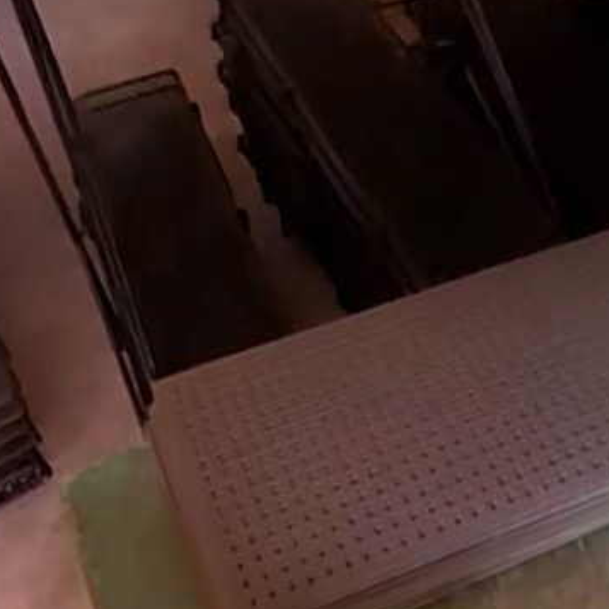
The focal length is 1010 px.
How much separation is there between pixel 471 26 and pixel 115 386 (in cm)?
65.7

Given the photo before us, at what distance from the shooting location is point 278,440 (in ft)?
1.585

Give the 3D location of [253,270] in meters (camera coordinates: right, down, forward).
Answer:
(-0.077, -0.053, 1.539)

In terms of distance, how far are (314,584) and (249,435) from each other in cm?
8.4

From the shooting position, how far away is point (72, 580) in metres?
1.091

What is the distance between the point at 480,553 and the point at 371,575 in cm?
4.9

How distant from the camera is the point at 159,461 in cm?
51.0

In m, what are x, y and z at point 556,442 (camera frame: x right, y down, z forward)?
(0.115, 0.063, 0.465)

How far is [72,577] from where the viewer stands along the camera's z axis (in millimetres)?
1090

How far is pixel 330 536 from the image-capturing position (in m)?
0.449

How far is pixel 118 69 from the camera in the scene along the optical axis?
1674mm

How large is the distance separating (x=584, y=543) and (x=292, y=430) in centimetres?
14.5

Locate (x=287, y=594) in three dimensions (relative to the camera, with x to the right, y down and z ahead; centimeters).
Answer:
(-0.7, 12.3, 43.7)

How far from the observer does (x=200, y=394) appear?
51.6cm

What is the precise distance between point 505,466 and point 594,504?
1.68 inches

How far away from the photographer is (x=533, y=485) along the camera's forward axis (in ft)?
1.498

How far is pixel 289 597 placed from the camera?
43.5cm
